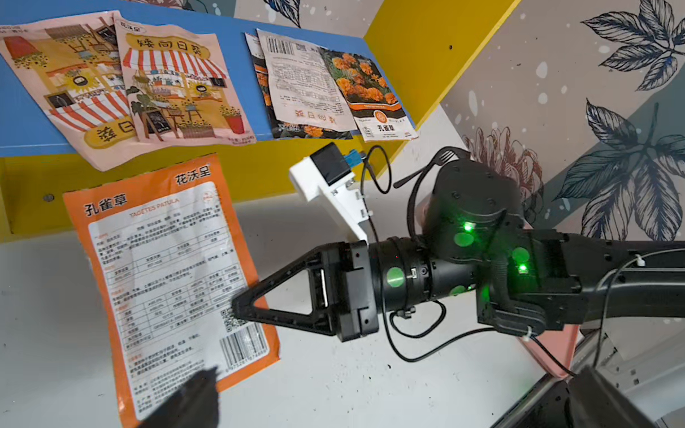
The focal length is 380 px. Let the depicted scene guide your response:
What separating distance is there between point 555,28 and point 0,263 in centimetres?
96.7

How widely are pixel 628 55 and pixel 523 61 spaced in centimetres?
22.8

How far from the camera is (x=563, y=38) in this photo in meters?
0.746

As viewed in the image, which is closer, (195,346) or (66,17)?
(195,346)

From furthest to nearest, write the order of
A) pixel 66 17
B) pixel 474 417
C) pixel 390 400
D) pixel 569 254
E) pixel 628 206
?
pixel 628 206 → pixel 474 417 → pixel 390 400 → pixel 66 17 → pixel 569 254

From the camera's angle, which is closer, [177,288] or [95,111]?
[177,288]

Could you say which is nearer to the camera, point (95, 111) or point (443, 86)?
point (95, 111)

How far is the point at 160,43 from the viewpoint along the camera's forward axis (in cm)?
44.9

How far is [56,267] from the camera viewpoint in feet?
1.456

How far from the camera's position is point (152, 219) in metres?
0.318

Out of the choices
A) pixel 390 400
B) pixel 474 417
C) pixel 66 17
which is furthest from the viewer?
pixel 474 417

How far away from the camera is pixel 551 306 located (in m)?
0.290

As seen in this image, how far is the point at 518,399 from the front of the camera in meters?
0.609

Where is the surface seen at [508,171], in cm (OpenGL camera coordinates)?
(42.5, 10.2, -91.9)

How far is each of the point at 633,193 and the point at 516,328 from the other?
609mm

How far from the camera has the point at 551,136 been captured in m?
0.809

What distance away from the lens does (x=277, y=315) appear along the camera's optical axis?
0.314m

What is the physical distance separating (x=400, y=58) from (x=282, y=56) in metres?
0.200

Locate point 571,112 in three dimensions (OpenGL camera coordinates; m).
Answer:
(0.508, 0.210, -0.763)

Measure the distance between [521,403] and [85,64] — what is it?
28.03 inches

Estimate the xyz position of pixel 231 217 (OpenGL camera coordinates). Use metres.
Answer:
(-0.088, 0.000, -0.332)

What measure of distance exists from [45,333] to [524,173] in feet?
2.900

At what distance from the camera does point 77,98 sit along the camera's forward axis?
0.380m
